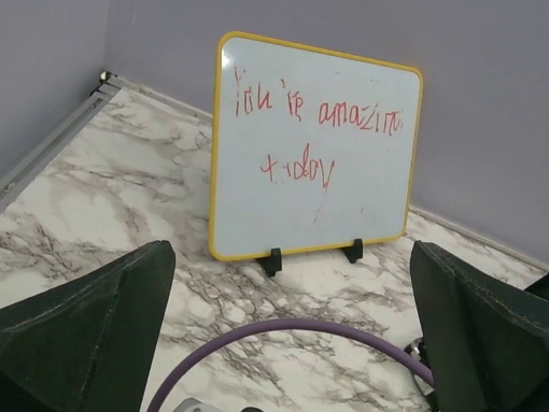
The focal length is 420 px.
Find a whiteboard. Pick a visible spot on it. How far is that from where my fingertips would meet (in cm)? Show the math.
Where the fingertips would meet: pixel (291, 252), depth ≈ 14.9 cm
Whiteboard: pixel (314, 139), depth ≈ 58.1 cm
Forward = object depth − fingertip depth = 58.1 − 14.9 = 43.2 cm
Right of the fingertips ≈ 1.3 cm
Down from the fingertips ≈ -10.1 cm
Straight-line distance = √(forward² + right² + down²) = √(43.2² + 1.3² + (-10.1)²) = 44.4 cm
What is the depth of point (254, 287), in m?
0.56
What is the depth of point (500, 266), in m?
0.84
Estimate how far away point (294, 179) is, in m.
0.57
